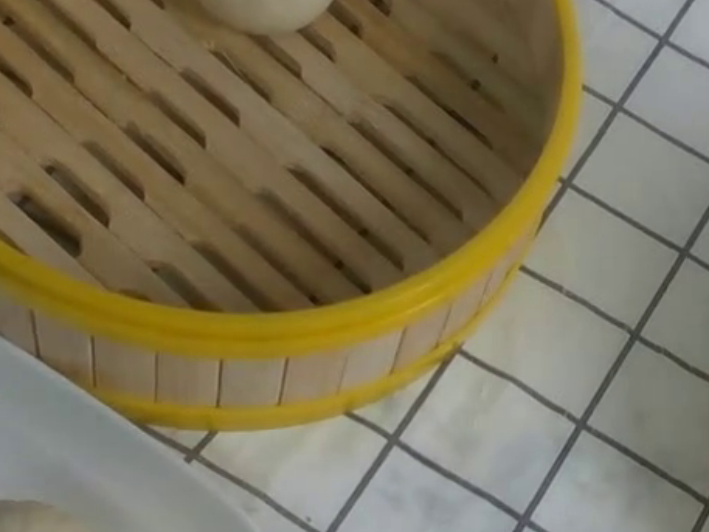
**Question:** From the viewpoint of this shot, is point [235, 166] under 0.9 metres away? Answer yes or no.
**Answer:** yes

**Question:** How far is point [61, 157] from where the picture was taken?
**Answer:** roughly 0.445 metres

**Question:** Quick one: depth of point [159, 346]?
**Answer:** roughly 0.385 metres

